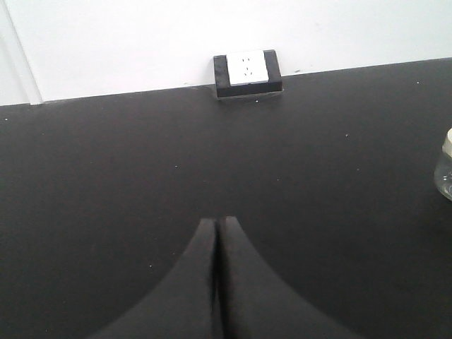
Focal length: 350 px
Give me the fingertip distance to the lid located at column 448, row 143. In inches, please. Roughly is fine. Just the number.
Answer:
16
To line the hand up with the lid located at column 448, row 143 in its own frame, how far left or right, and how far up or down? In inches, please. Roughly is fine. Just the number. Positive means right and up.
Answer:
(11, -3)
